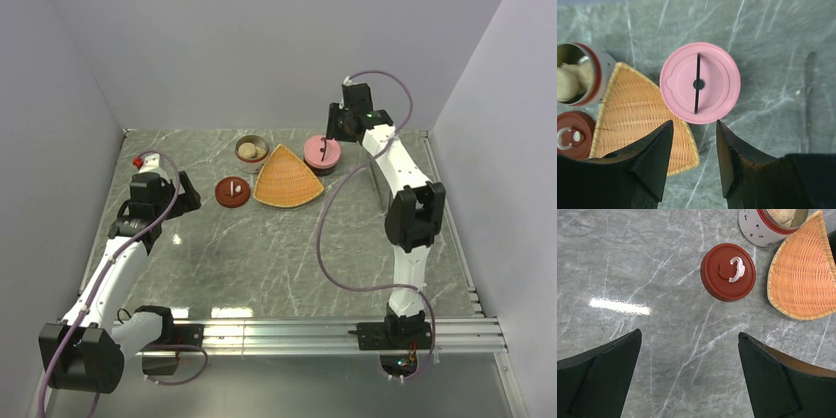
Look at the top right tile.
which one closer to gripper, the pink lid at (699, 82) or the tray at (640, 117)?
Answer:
Pretty sure it's the pink lid.
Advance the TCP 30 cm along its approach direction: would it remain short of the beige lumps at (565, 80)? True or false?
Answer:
false
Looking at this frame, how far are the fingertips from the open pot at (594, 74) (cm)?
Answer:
It's 23.4 cm.
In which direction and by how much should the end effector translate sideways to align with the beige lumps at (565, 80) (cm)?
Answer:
Should be 22.1 cm left.
